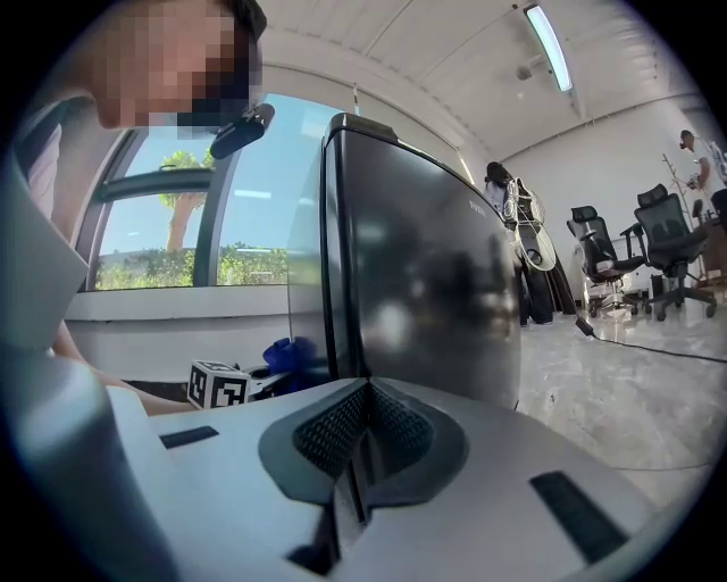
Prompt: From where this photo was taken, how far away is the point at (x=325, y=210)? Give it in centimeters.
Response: Maybe 14.2 centimeters.

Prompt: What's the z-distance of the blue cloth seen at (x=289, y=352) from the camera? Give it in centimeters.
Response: Somewhere near 32.7 centimeters.

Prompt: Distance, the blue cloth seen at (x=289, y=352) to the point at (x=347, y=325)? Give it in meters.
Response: ~0.269 meters

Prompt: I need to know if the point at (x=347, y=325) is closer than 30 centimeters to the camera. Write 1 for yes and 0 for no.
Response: 1

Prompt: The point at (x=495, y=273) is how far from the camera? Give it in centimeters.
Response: That's 21.3 centimeters.

